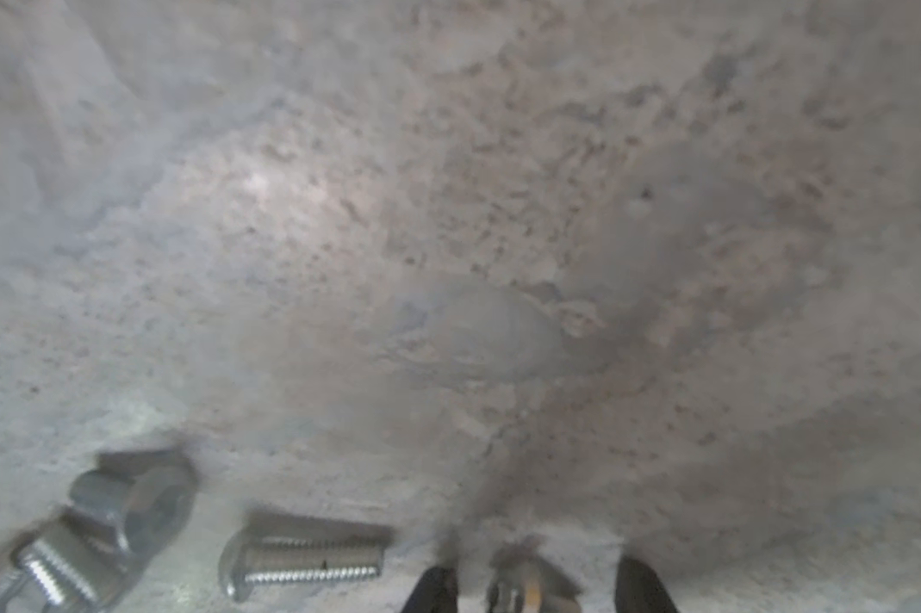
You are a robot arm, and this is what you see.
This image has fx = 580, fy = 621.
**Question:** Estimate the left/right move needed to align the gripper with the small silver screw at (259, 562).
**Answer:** 43 mm to the left

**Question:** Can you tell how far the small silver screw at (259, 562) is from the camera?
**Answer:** 90 mm

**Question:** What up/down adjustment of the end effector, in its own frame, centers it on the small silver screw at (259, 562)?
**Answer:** 9 mm up

